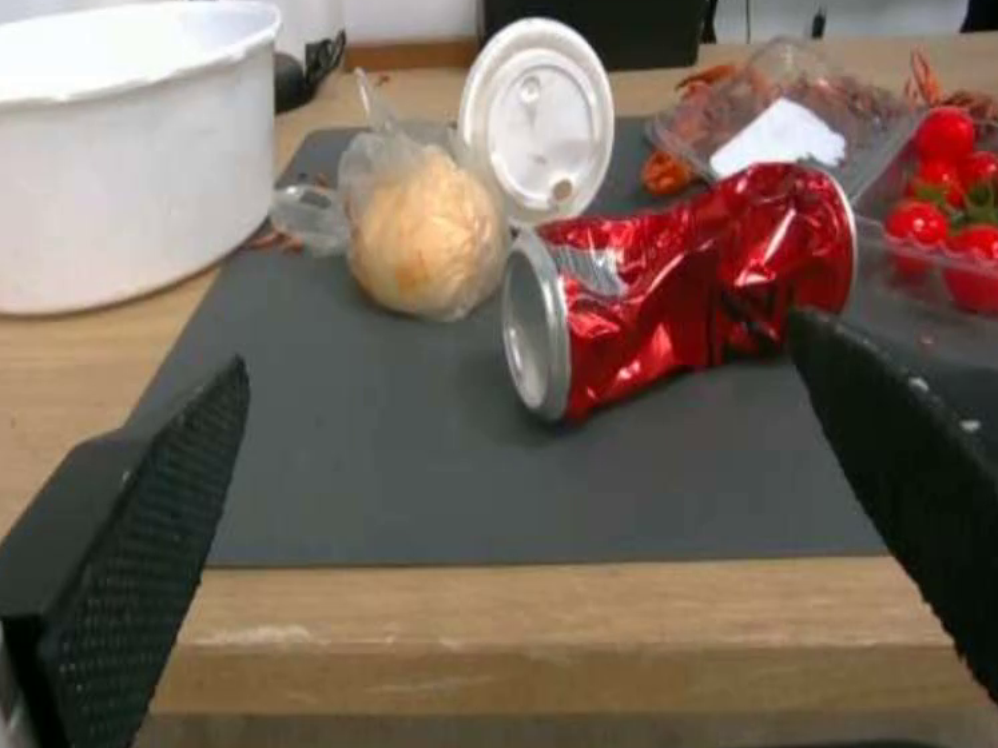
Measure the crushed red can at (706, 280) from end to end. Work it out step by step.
True size ≈ 14.0 cm
Edge pixels: (503, 338), (854, 239)
Size in pixels = √((854 - 503)² + (338 - 239)²) = 365 px
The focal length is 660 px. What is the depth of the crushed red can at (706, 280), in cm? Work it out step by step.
Distance = focal length · true size / size in pixels = 660 · 14.0 / 365 = 25.3 cm
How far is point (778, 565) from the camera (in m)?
0.198
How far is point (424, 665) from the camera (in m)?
0.185
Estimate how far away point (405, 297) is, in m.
0.311
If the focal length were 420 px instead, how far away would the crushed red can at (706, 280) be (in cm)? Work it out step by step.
Distance = focal length · true size / size in pixels = 420 · 14.0 / 365 = 16.1 cm
